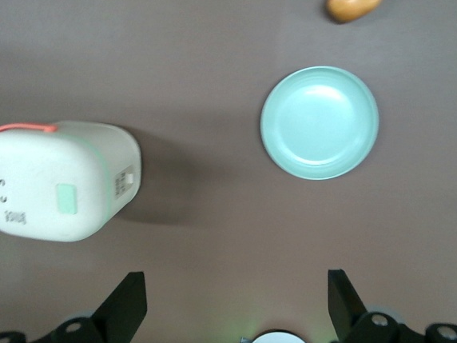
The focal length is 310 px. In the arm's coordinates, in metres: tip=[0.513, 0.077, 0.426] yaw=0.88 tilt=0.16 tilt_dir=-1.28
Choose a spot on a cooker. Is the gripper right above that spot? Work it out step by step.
Cooker: pixel (67, 180)
Spot straight below the gripper: (275, 130)
Error right in the picture ≈ -0.281 m
Error up in the picture ≈ -0.037 m
Picture right, in the arm's axes = (cos(yaw), sin(yaw)) = (cos(0.88), sin(0.88)) = (0.637, 0.771)
Picture up, in the arm's axes = (-sin(yaw), cos(yaw)) = (-0.771, 0.637)
Move = error right × picture right + error up × picture up = -0.281 × (0.637, 0.771) + (-0.037) × (-0.771, 0.637) = (-0.150, -0.240) m
New position = tip + move = (0.513, 0.077) + (-0.150, -0.240) = (0.363, -0.163) m
Distance to move = √((-0.150)² + (-0.240)²) = 0.283 m
Lined up (within 0.02 m)? 0.283 ≥ 0.02, so no
